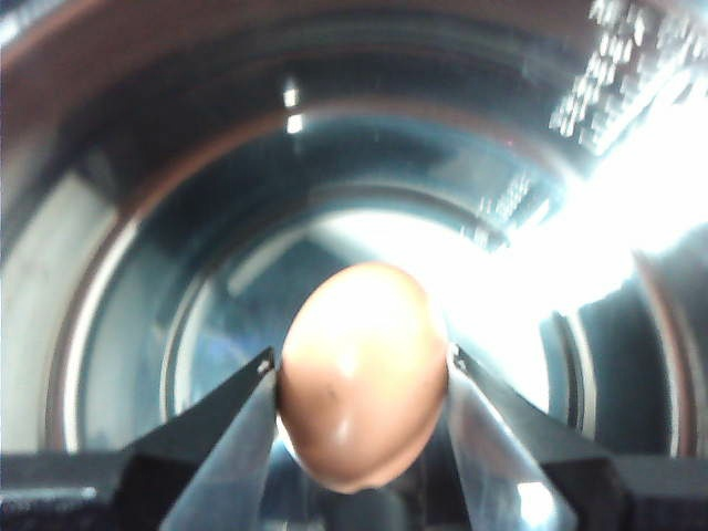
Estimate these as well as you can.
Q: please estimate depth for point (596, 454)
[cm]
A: 8.1
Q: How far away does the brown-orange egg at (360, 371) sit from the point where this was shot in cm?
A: 10.8
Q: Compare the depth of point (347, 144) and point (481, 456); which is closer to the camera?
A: point (481, 456)
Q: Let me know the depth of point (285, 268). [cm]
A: 19.4
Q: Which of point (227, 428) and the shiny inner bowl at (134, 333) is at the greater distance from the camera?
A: shiny inner bowl at (134, 333)
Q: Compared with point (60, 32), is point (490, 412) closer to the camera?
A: Yep
